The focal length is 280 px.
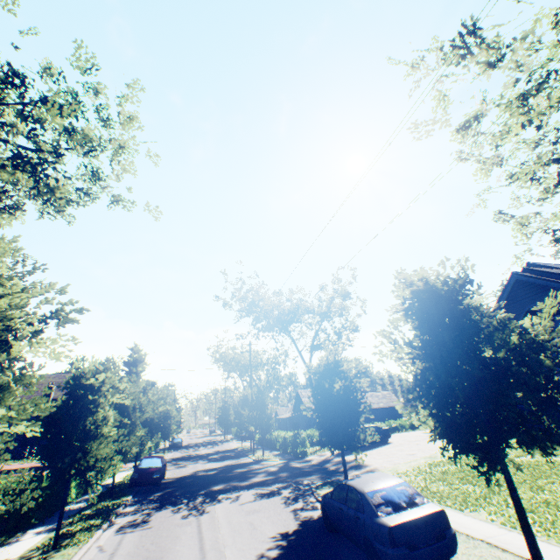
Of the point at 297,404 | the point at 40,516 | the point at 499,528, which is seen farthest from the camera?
the point at 297,404

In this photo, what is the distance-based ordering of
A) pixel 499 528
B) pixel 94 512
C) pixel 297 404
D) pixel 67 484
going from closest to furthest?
1. pixel 499 528
2. pixel 67 484
3. pixel 94 512
4. pixel 297 404

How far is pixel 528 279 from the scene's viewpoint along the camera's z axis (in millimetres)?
15352

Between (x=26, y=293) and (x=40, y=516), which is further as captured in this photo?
(x=40, y=516)

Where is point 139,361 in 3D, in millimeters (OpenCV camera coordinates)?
(-20047, 11678, 39969)

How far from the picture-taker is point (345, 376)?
1339cm

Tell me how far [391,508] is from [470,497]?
22.3ft

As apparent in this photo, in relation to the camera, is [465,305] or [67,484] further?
[67,484]

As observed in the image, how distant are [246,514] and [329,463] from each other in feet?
36.8

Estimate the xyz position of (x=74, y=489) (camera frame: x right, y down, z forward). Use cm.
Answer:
(-1147, 1171, 1565)

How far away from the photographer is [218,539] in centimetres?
938

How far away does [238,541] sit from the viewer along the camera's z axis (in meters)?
9.09

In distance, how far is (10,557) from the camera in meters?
9.20

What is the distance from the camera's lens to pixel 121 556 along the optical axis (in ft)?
29.0

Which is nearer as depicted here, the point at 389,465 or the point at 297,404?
the point at 389,465

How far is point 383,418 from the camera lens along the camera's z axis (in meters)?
40.4

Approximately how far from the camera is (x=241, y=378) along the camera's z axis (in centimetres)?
6862

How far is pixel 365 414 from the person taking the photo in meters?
13.1

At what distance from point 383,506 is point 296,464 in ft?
55.3

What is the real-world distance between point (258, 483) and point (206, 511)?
508 centimetres

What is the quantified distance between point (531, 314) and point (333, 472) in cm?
1554

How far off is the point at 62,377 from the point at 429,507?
181ft

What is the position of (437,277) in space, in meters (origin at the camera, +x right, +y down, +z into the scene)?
(4.47, -0.06, 7.92)
